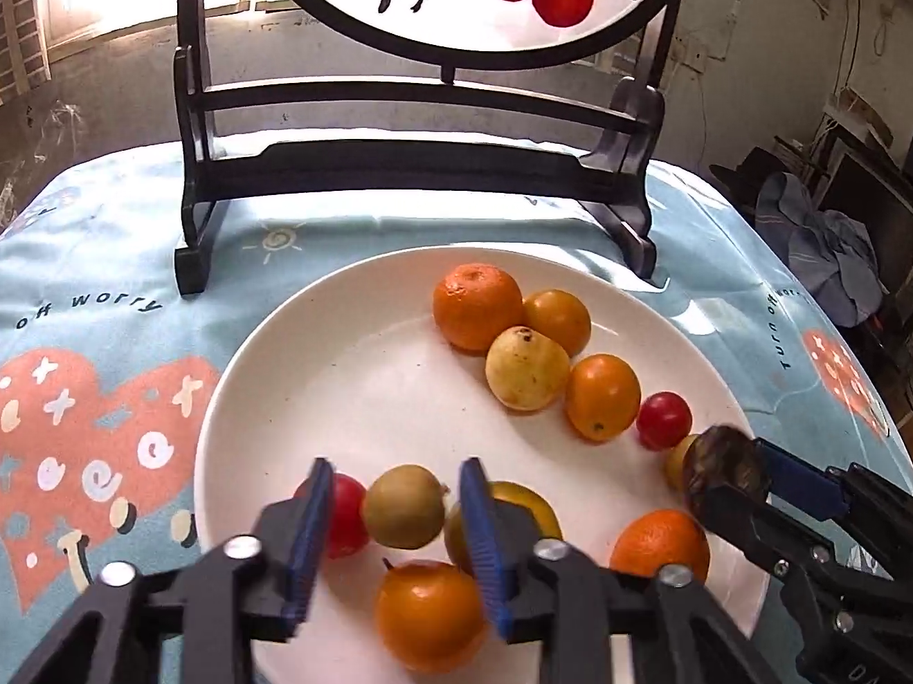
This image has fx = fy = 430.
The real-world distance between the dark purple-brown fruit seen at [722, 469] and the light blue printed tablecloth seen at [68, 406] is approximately 285 millimetres.
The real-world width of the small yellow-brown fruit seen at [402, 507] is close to 23 millimetres.
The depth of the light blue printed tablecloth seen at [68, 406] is 167 millimetres.
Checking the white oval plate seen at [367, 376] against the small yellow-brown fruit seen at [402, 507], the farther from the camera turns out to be the white oval plate.
